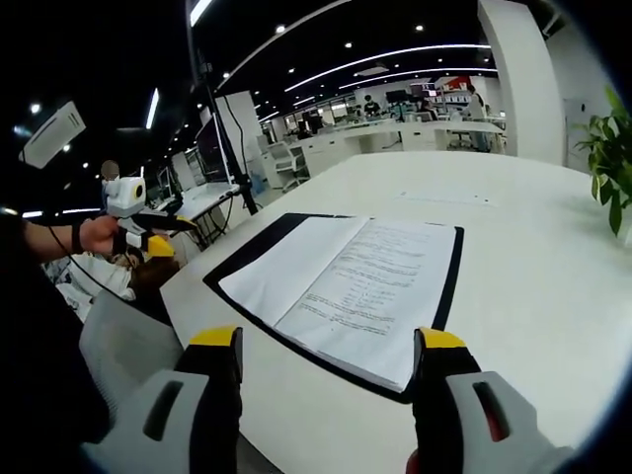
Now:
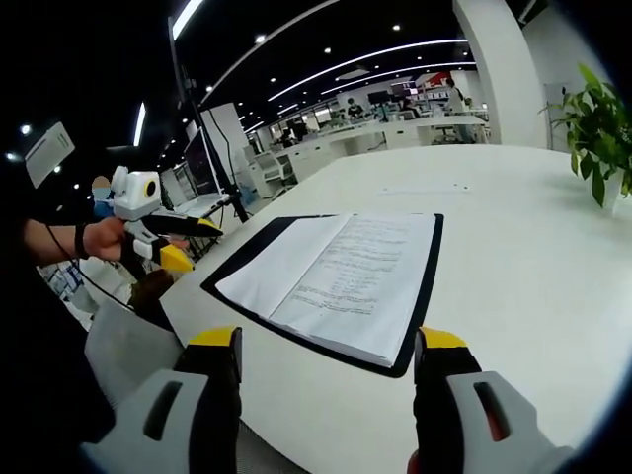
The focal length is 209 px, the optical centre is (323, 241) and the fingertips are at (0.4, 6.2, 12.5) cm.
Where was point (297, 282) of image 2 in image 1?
[307, 289]
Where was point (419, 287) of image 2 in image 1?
[436, 307]
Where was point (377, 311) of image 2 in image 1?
[393, 331]
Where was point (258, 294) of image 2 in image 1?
[263, 298]
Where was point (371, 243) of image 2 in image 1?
[388, 253]
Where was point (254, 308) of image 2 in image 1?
[259, 313]
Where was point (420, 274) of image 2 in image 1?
[438, 292]
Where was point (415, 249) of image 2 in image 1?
[434, 264]
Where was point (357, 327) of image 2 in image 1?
[371, 348]
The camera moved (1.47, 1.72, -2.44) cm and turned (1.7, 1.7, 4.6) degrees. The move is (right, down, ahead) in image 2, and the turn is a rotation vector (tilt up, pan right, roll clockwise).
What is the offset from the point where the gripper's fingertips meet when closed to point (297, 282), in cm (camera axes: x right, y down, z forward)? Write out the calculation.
In image 1: (307, 289)
Lens distortion: small
Corrected for the turn = (307, 289) rotated by (-1.7, -1.7, -4.6) degrees = (305, 297)
Disparity in y = 297 - 282 = 15 px
Pixels from centre = 297 - 241 = 56 px
Depth = (focal length * move down - pixels from centre * move ahead) / disparity = (209 * 1.72 - 56 * (-2.44)) / 15 = (359.48 - (-136.64)) / 15 = 496.12 / 15 = 33.1 cm
Right of the camera: about -4.2 cm
Down from the camera: about 6.7 cm
From the fingertips = (right, down, depth) - fingertips = (-4.2, 6.7, 33.1) - (0.4, 6.2, 12.5) = (-4.6, 0.5, 20.6) cm
Is that point where the fingertips would close? no
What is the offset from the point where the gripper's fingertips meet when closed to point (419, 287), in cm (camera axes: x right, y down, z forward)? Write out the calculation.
In image 1: (436, 307)
Lens distortion: too large to triangulate
Depth by eye: about 24.3 cm
Right of the camera: about 12.2 cm
Down from the camera: about 5.9 cm
From the fingertips = (right, down, depth) - fingertips = (12.2, 5.9, 24.3) - (0.4, 6.2, 12.5) = (11.8, -0.3, 11.8) cm
Is that point where the fingertips would close? no
